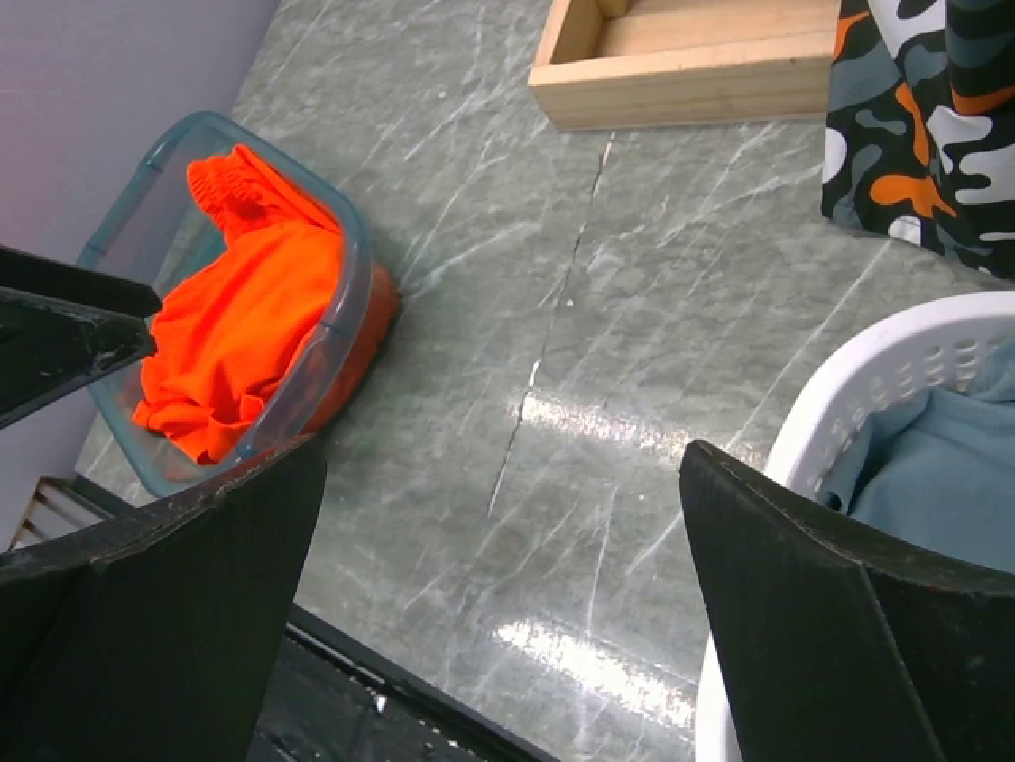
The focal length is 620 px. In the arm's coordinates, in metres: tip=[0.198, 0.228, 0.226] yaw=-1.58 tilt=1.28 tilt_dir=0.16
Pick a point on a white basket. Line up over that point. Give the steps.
White basket: pixel (931, 345)
Where the gripper would land: (718, 542)
Offset right in the image ~ 0.105 m
Offset up in the image ~ 0.061 m
Image right, in the arm's axes = (cos(yaw), sin(yaw)) = (cos(-1.58), sin(-1.58)) = (-0.009, -1.000)
Image up, in the arm's axes = (-sin(yaw), cos(yaw)) = (1.000, -0.009)
Move = offset right * image right + offset up * image up = 0.105 * (-0.009, -1.000) + 0.061 * (1.000, -0.009) = (0.060, -0.106) m
Goal = tip + move = (0.198, 0.228) + (0.060, -0.106) = (0.258, 0.122) m
Distance to move = sqrt(0.060**2 + (-0.106)**2) = 0.122 m
Already lined up (within 0.02 m)? 0.122 >= 0.02, so no
